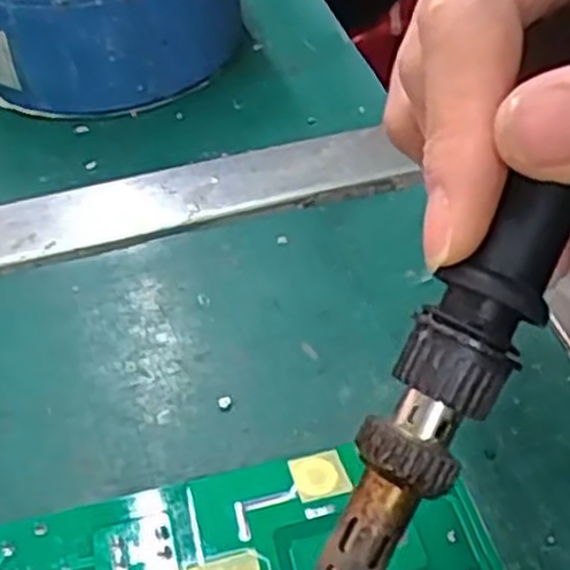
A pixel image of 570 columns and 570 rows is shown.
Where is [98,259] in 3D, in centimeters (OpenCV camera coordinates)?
(-6.4, -0.9, 29.9)

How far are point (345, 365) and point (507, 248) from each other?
0.111 m

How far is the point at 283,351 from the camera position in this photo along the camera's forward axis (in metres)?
0.267

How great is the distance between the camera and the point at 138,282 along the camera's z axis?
29.1cm

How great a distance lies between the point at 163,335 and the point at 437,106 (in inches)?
5.72

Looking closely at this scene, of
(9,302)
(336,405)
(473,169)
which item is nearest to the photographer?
(473,169)

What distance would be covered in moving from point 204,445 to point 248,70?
0.626ft

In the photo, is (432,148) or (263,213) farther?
(263,213)

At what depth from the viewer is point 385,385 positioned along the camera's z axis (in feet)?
0.831

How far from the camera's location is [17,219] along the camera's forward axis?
307mm

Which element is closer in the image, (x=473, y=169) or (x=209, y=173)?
(x=473, y=169)

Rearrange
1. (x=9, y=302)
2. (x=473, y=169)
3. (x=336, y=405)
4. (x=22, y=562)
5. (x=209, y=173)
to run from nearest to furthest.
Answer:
1. (x=473, y=169)
2. (x=22, y=562)
3. (x=336, y=405)
4. (x=9, y=302)
5. (x=209, y=173)

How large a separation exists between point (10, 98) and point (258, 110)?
103 mm

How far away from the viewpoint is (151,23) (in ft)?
1.086

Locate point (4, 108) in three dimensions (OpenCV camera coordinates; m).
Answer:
(-0.119, -0.075, 0.363)

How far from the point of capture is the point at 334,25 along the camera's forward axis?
0.398 m

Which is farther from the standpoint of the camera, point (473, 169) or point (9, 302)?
point (9, 302)

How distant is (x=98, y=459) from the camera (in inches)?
9.59

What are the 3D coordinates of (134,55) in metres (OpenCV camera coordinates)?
(-0.059, -0.090, 0.338)

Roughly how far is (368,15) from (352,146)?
2.934 feet

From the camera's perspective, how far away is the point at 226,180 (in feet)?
1.039

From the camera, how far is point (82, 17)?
1.052 feet

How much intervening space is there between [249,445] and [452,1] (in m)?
0.139
